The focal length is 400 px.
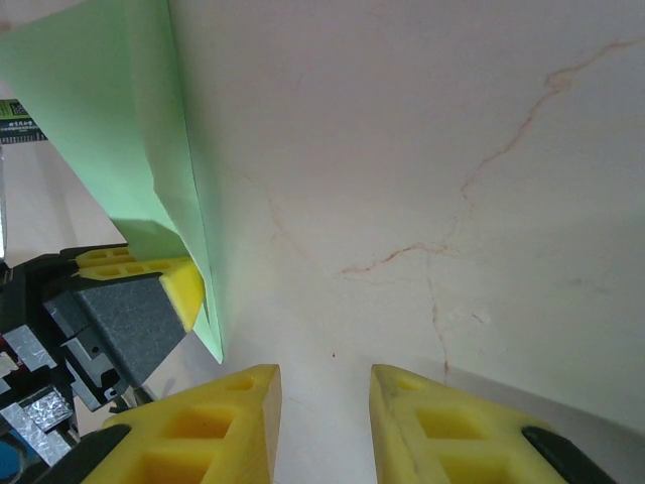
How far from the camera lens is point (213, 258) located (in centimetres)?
21.8

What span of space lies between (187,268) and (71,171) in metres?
0.420

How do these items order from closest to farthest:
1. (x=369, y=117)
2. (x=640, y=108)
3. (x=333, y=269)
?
(x=640, y=108) < (x=369, y=117) < (x=333, y=269)

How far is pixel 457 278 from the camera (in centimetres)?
10.0

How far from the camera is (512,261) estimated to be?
0.088 metres

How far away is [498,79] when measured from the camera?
0.079m

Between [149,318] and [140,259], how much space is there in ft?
0.138

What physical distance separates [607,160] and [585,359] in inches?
1.61

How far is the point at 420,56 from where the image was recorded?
3.58 inches

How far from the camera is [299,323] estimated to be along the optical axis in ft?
0.543

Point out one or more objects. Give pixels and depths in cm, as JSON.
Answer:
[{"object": "paper plane", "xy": [111, 121], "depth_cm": 17.8}]

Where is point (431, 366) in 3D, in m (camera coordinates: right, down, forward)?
(0.032, 0.036, 0.115)

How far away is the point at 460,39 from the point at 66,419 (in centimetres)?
19.4

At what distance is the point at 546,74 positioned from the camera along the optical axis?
73mm

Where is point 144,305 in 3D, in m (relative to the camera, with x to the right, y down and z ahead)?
(-0.082, 0.029, 0.184)

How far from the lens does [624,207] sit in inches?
2.73

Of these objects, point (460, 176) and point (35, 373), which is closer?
point (460, 176)

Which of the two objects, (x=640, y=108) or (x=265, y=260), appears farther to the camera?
(x=265, y=260)
